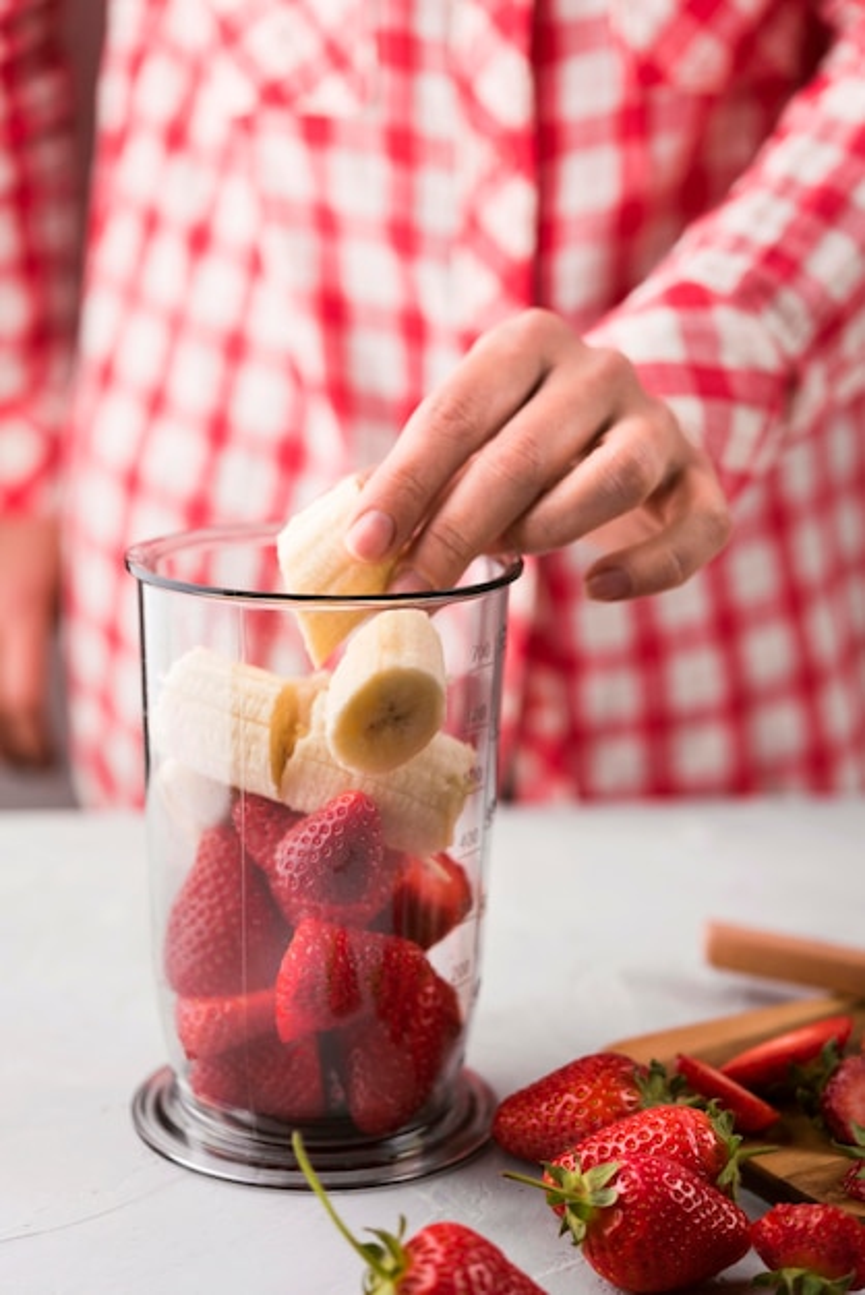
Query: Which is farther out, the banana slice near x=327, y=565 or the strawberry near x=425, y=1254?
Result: The banana slice
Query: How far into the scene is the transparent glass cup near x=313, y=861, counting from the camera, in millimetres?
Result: 626 mm
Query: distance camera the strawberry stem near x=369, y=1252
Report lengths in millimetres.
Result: 553 mm
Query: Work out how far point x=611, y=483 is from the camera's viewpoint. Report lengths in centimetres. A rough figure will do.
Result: 70 cm
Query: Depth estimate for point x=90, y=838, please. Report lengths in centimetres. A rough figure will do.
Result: 91 cm
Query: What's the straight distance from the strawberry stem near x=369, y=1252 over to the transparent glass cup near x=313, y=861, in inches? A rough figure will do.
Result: 4 in
